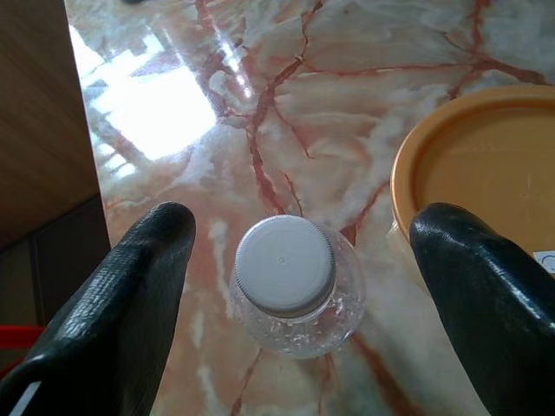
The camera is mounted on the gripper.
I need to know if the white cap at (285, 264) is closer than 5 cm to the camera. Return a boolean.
false
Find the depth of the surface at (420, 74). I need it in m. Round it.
about 0.28 m
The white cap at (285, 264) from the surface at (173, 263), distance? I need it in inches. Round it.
about 1 in
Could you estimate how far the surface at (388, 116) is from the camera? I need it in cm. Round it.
about 27 cm
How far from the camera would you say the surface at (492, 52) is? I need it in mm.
about 277 mm
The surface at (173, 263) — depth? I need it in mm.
about 85 mm
